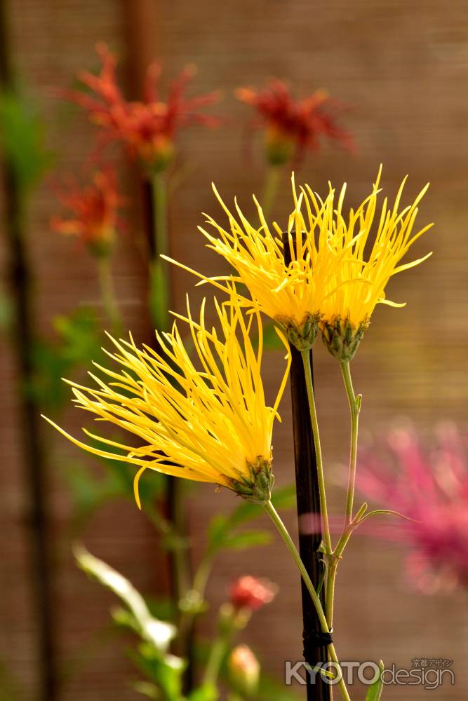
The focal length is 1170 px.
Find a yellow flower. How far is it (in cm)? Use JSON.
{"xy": [191, 404], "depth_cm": 41.0}
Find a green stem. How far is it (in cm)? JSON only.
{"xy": [349, 495], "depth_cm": 40.0}
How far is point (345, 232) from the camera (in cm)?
43.1
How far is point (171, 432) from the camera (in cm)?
40.6
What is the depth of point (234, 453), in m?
0.411
